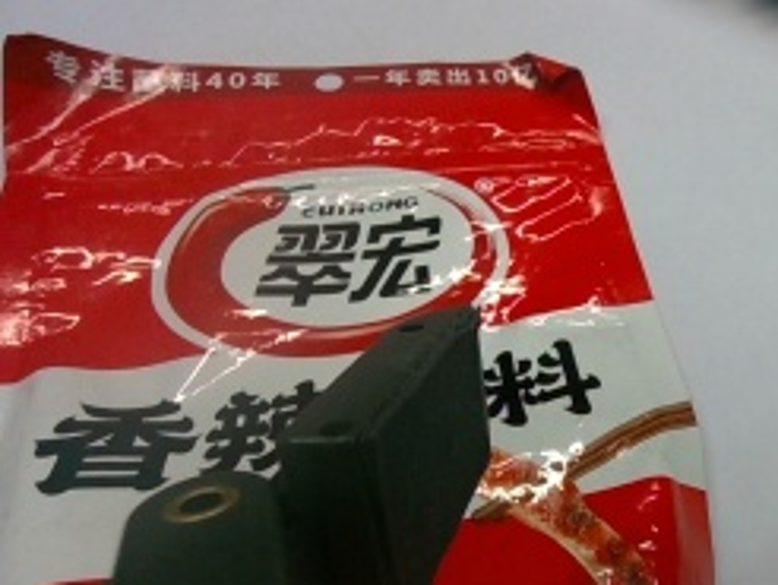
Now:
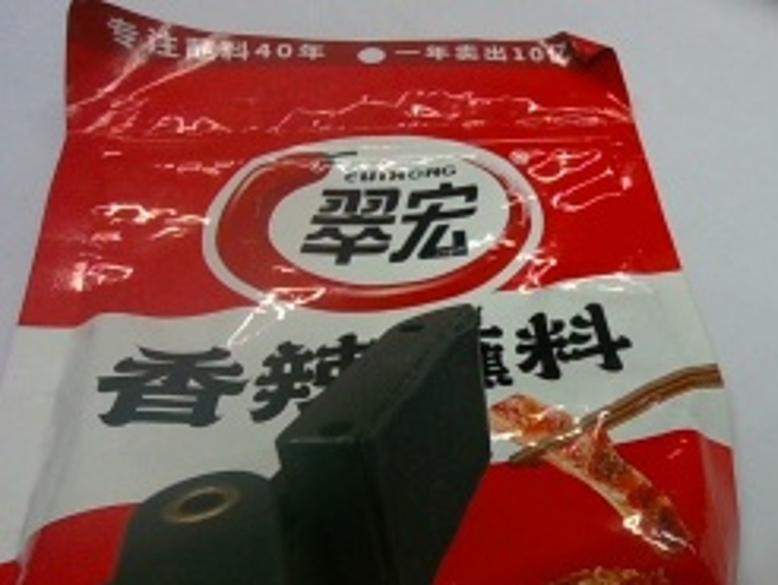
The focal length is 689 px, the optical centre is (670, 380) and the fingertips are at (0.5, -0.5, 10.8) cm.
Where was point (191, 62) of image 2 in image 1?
[139, 95]
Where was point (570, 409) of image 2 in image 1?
[536, 457]
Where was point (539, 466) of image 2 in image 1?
[503, 521]
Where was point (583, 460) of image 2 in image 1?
[550, 513]
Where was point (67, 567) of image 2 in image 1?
out of view
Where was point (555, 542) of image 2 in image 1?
out of view
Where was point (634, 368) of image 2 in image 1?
[602, 410]
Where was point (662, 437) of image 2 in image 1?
[632, 485]
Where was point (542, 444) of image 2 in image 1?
[507, 496]
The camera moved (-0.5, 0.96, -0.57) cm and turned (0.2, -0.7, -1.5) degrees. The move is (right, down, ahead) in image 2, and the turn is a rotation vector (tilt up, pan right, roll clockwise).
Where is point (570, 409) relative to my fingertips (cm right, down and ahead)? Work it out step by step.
Same point in image 1: (536, 457)
Lens distortion: small
Corrected for the turn = (536, 457) rotated by (-0.2, 0.7, 1.5) degrees = (543, 456)
Disparity in y = 456 - 409 = 47 px
Pixels from centre = 456 - 380 = 76 px
Depth = (focal length · move down - pixels from centre · move ahead) / disparity = (689 · 0.96 - 76 · (-0.57)) / 47 = (661.44 - (-43.32)) / 47 = 704.76 / 47 = 15.0 cm
Right of the camera = (x - centre x) · depth / focal length = (570 - 670) · 15.0 / 689 = -2.2 cm
Down from the camera = (y - centre y) · depth / focal length = (409 - 380) · 15.0 / 689 = 0.6 cm
From the fingertips = (right, down, depth) - fingertips = (-2.2, 0.6, 15.0) - (0.5, -0.5, 10.8) = (-2.7, 1.1, 4.2) cm
Between the fingers? no
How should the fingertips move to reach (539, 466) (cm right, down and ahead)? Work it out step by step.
Same point in image 1: (503, 521)
Lens distortion: small
Corrected for the turn = (503, 521) rotated by (-0.2, 0.7, 1.5) degrees = (508, 519)
Disparity in y = 519 - 466 = 53 px
Pixels from centre = 519 - 380 = 139 px
Depth = (focal length · move down - pixels from centre · move ahead) / disparity = (689 · 0.96 - 139 · (-0.57)) / 53 = (661.44 - (-79.23)) / 53 = 740.67 / 53 = 14.0 cm
Right of the camera = (x - centre x) · depth / focal length = (539 - 670) · 14.0 / 689 = -2.7 cm
Down from the camera = (y - centre y) · depth / focal length = (466 - 380) · 14.0 / 689 = 1.7 cm
From the fingertips = (right, down, depth) - fingertips = (-2.7, 1.7, 14.0) - (0.5, -0.5, 10.8) = (-3.2, 2.2, 3.2) cm
Between the fingers? no
